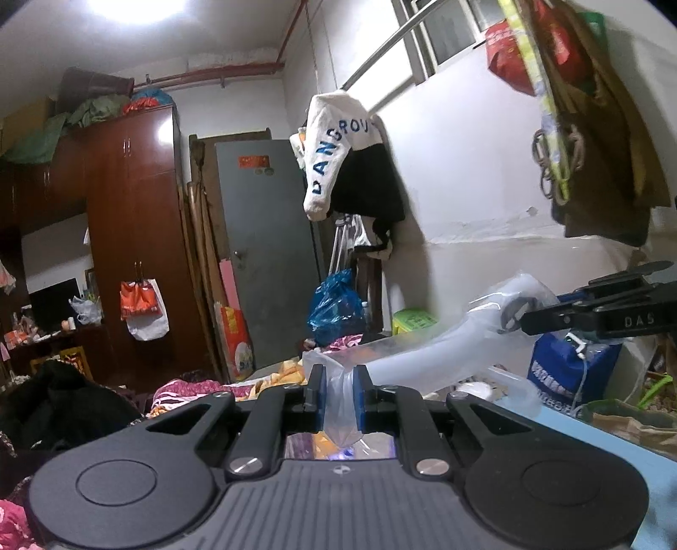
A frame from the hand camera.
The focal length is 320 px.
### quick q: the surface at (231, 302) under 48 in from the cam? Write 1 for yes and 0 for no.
0

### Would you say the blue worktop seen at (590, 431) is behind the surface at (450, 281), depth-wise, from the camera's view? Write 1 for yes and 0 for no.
0

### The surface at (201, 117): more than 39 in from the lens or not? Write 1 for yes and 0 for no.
1

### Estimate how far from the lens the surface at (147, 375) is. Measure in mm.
2037 mm.

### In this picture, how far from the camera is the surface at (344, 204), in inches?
49.8 in.

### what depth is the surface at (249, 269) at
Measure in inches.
100.1 in.

